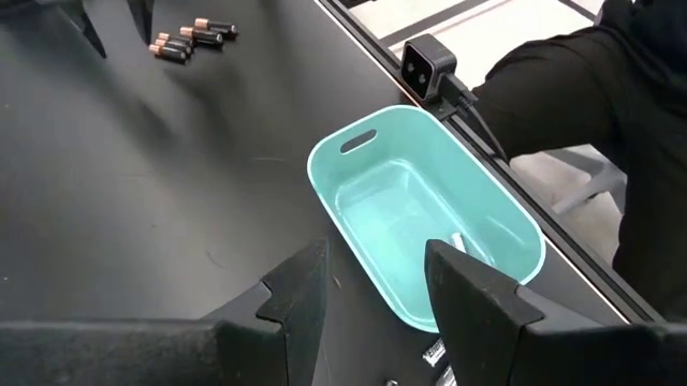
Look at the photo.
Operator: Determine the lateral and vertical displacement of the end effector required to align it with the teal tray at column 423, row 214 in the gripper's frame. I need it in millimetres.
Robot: 53 millimetres to the right and 57 millimetres down.
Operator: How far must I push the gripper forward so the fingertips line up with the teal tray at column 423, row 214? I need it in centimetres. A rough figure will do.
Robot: ~17 centimetres.
